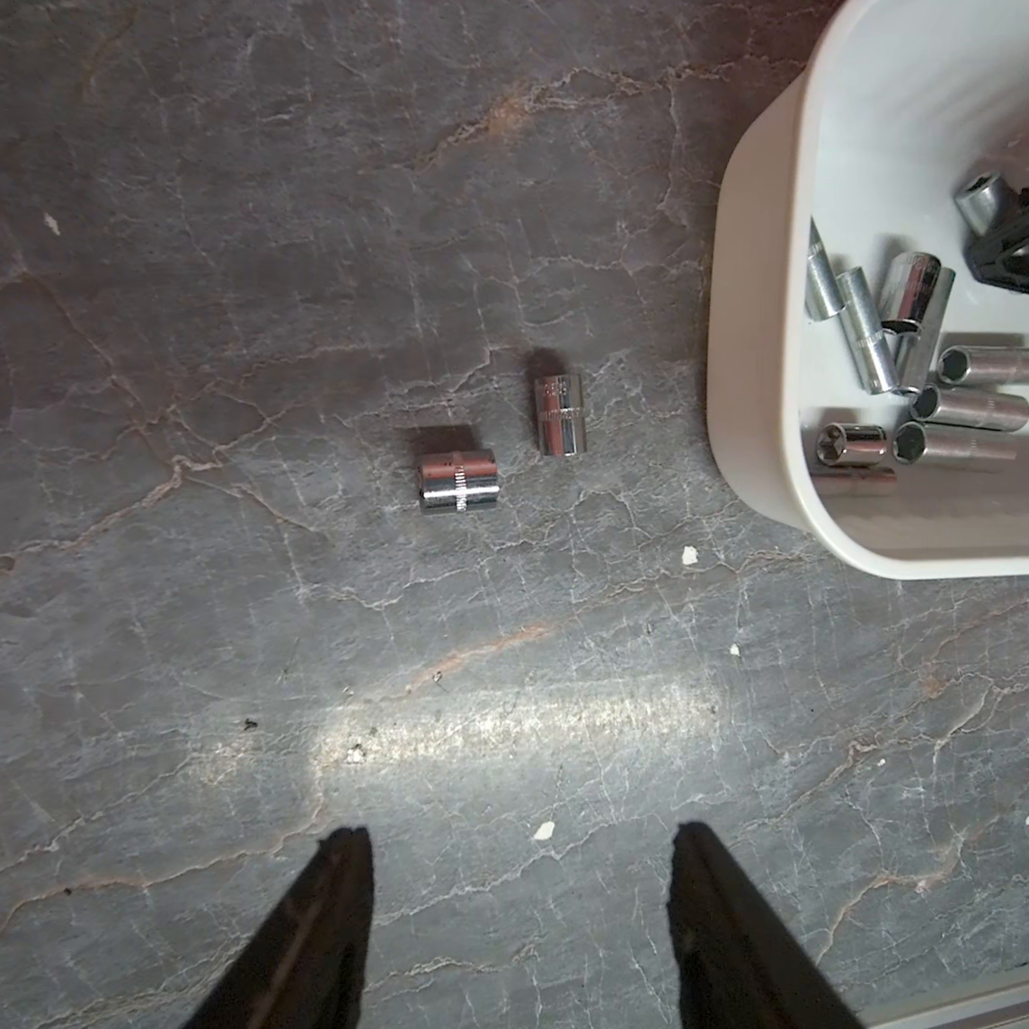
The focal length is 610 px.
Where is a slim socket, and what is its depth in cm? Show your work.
Location: (870, 350)
Edge pixels: (845, 270), (884, 393)
Size in pixels = sqrt((884 - 845)**2 + (393 - 270)**2) = 129 px
Actual size ~ 4.8 cm
Depth = focal length * actual size / size in pixels = 610 * 4.8 / 129 = 22.7 cm
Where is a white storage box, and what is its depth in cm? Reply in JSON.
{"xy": [966, 76], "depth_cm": 21.1}
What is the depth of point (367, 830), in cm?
22.1
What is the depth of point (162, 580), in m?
0.196
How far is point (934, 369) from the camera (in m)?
0.255
